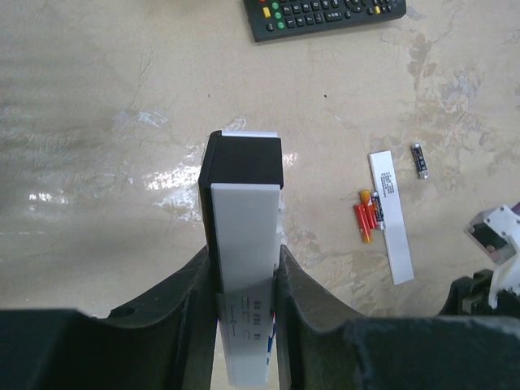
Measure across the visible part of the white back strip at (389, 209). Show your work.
Physical size ≈ 15.1 cm
Edge pixels: (379, 152), (403, 282)
Apparent size = sqrt((403 - 379)^2 + (282 - 152)^2) = 132 px
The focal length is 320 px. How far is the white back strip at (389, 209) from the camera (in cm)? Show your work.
Distance = focal length * physical size / apparent size = 320 * 15.1 / 132 = 36.6 cm
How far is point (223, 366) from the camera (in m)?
0.29
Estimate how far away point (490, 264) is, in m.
0.41
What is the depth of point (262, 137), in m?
0.10
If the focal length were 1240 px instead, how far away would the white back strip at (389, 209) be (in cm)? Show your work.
Distance = focal length * physical size / apparent size = 1240 * 15.1 / 132 = 141.8 cm
